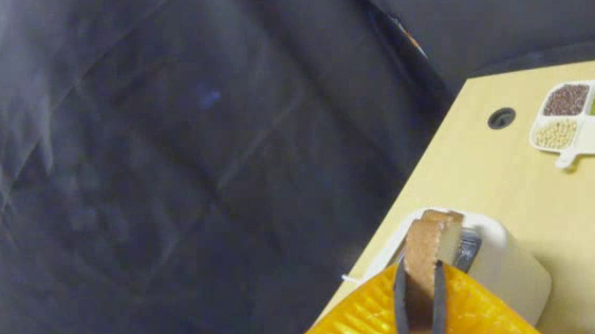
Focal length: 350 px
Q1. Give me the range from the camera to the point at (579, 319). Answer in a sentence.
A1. From where the picture was taken, the point at (579, 319) is about 9.1 inches away.

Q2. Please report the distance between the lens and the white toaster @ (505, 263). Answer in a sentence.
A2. The white toaster @ (505, 263) appears at a camera distance of 8.5 inches.

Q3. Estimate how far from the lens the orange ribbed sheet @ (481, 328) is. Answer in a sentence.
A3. The distance between the camera and the orange ribbed sheet @ (481, 328) comes out to 3.4 inches.

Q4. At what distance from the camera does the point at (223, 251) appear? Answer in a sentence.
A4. Relative to the camera, the point at (223, 251) sits at a depth of 28.0 inches.

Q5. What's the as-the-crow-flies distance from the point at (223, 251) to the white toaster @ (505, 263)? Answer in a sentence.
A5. The segment joining the point at (223, 251) and the white toaster @ (505, 263) has a length of 23.5 inches.

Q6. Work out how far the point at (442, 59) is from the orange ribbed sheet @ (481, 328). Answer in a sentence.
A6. The Euclidean distance from the point at (442, 59) to the orange ribbed sheet @ (481, 328) measures 31.3 inches.

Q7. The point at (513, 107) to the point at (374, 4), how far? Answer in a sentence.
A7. The real-world distance between the point at (513, 107) and the point at (374, 4) is approximately 17.5 inches.

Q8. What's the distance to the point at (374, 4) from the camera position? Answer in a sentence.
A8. Relative to the camera, the point at (374, 4) sits at a depth of 29.0 inches.

